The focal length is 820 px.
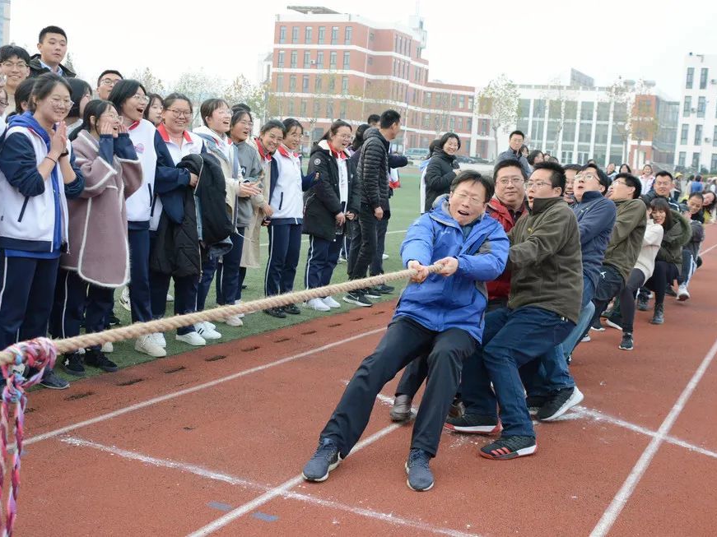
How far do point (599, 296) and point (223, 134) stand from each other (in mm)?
3693

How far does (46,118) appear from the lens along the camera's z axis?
5.19m

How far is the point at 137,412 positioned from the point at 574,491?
2744mm

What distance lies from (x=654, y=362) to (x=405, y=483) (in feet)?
14.6

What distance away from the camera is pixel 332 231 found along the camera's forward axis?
29.7 ft

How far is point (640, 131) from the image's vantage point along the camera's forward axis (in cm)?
7345

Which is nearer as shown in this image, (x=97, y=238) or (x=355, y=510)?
(x=355, y=510)

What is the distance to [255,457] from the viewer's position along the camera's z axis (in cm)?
470

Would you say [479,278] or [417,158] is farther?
[417,158]

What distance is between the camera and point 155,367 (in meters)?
6.41

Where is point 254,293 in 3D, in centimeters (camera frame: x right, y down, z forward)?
(-120, 29, 958)

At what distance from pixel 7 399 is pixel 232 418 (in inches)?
105

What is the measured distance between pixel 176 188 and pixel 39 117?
156cm

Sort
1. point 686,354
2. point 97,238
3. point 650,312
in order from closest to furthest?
point 97,238, point 686,354, point 650,312

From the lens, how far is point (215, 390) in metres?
5.93

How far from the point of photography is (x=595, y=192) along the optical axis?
263 inches

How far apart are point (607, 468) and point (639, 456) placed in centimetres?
37

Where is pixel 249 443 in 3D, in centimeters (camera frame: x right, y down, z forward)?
(-65, 105, 492)

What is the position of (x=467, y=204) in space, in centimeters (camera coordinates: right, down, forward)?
(65, -38, 490)

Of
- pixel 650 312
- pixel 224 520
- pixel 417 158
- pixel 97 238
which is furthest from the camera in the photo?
pixel 417 158

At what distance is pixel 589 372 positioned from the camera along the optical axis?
24.4 ft

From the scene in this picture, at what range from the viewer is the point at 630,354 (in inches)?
328
